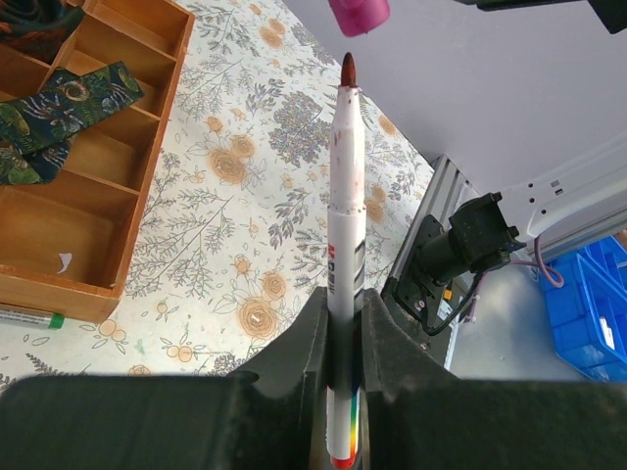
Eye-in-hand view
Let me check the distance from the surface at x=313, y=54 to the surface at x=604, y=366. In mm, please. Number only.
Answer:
756
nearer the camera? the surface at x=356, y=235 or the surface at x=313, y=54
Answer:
surface at x=356, y=235
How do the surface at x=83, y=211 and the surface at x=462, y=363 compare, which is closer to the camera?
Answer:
surface at x=83, y=211
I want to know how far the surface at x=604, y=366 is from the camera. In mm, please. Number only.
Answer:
715
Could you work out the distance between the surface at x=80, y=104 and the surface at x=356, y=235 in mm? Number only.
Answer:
308
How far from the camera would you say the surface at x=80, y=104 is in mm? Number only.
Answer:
331
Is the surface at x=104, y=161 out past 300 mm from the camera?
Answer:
yes
